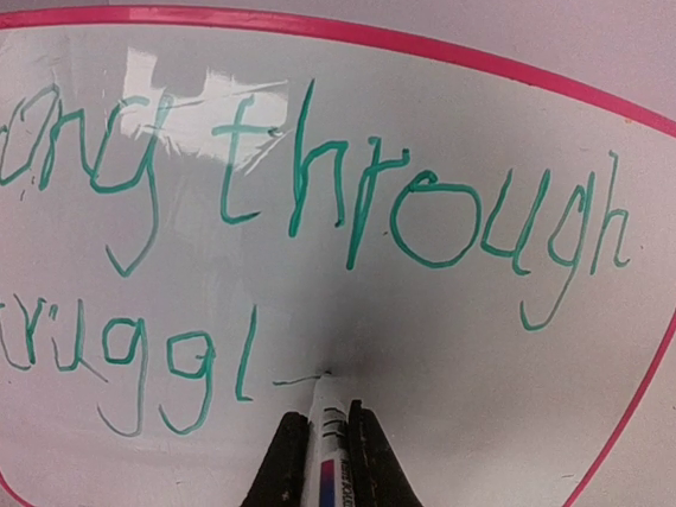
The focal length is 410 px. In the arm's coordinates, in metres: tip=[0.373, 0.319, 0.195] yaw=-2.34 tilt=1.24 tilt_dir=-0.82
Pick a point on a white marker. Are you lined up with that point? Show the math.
White marker: at (332, 450)
Where the gripper would land if it went straight down: (335, 427)
Gap right in the picture ~ -0.003 m
Gap up in the picture ~ -0.010 m
Picture right, in the arm's axes = (cos(yaw), sin(yaw)) = (cos(-2.34), sin(-2.34)) = (-0.696, -0.718)
Picture up, in the arm's axes = (-sin(yaw), cos(yaw)) = (0.718, -0.696)
Move = gap right * picture right + gap up * picture up = -0.003 * (-0.696, -0.718) + (-0.010) * (0.718, -0.696) = (-0.005, 0.009) m
Target = tip + move = (0.373, 0.319) + (-0.005, 0.009) = (0.368, 0.328) m
Length of the move = sqrt((-0.005)**2 + 0.009**2) = 0.010 m
Lined up (within 0.02 m)? 0.010 < 0.02, so yes
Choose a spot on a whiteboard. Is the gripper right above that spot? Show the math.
Whiteboard: at (453, 341)
Where the gripper would land if it went straight down: (335, 427)
Gap right in the picture ~ 0.047 m
Gap up in the picture ~ 0.037 m
Picture right, in the arm's axes = (cos(yaw), sin(yaw)) = (cos(-2.34), sin(-2.34)) = (-0.696, -0.718)
Picture up, in the arm's axes = (-sin(yaw), cos(yaw)) = (0.718, -0.696)
Move = gap right * picture right + gap up * picture up = 0.047 * (-0.696, -0.718) + 0.037 * (0.718, -0.696) = (-0.006, -0.059) m
Target = tip + move = (0.373, 0.319) + (-0.006, -0.059) = (0.367, 0.260) m
Length of the move = sqrt((-0.006)**2 + (-0.059)**2) = 0.059 m
Lined up (within 0.02 m)? 0.059 >= 0.02, so no
